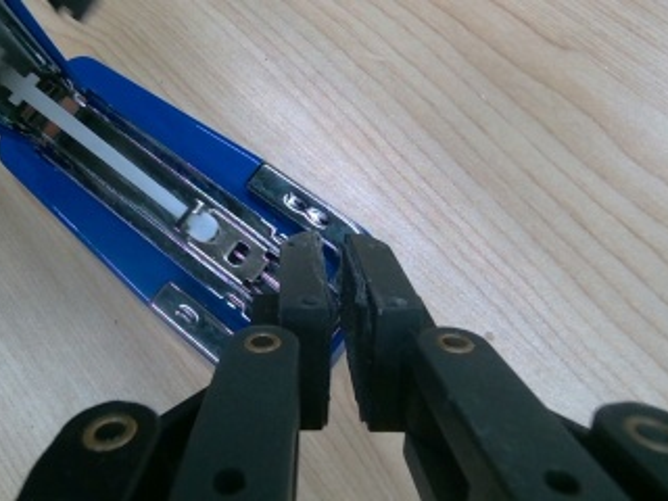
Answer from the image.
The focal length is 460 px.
the spot at pixel column 435, row 124 distance from lens (inches): 6.1
range to the metal staple channel located at column 126, row 174 (inches): 4.7
the spot at pixel column 497, row 155 observed depth (inches): 6.0
the spot at pixel column 422, row 188 vs the spot at pixel column 186, row 303 farther: spot at pixel column 422, row 188
